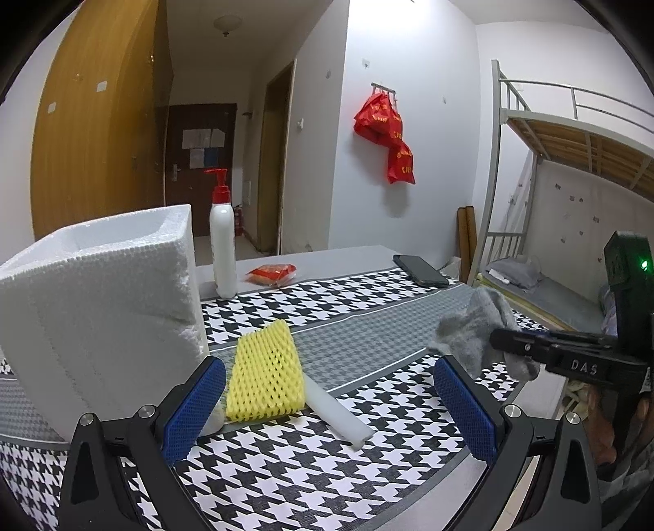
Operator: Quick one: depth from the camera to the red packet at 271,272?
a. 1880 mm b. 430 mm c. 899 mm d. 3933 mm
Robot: b
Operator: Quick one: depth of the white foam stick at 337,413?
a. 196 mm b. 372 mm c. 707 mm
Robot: a
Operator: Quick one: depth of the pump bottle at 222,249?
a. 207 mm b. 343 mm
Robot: b
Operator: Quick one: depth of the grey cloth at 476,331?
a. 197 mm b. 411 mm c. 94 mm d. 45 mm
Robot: a
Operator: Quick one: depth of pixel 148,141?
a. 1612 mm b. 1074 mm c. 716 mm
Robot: a
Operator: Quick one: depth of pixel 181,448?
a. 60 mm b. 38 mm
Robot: a
